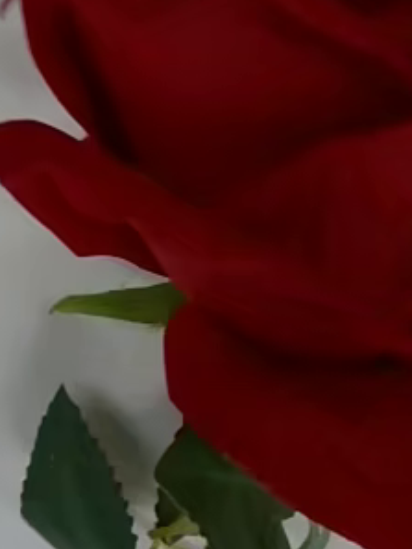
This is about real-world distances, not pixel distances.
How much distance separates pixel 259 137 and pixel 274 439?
0.03m

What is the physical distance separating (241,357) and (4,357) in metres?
0.07

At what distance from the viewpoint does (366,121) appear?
71 millimetres

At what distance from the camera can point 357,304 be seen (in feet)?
0.25

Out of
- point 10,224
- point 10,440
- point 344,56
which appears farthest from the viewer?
point 10,440

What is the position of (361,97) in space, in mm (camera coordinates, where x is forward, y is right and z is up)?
(70, 15, 17)

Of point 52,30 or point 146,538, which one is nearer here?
point 52,30

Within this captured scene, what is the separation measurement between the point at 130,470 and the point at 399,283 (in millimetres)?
101

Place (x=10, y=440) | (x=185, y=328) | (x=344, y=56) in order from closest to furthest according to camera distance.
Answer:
1. (x=344, y=56)
2. (x=185, y=328)
3. (x=10, y=440)

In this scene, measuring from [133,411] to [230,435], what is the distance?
0.250 feet

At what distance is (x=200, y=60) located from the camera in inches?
2.86

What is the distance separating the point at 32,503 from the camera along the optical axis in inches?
5.69

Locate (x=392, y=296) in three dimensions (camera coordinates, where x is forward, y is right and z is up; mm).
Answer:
(79, 20, -2)

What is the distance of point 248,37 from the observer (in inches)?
2.75

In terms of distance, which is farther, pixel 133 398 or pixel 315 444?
pixel 133 398

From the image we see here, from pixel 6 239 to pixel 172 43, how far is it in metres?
0.07

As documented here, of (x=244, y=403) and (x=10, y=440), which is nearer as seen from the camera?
(x=244, y=403)

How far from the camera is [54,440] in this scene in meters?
0.14

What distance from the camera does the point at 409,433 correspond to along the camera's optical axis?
87 millimetres

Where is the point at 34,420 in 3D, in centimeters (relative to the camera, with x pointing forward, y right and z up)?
(15.6, -3.7, -3.1)

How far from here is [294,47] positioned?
0.226 feet

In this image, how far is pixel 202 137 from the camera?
7.7 cm
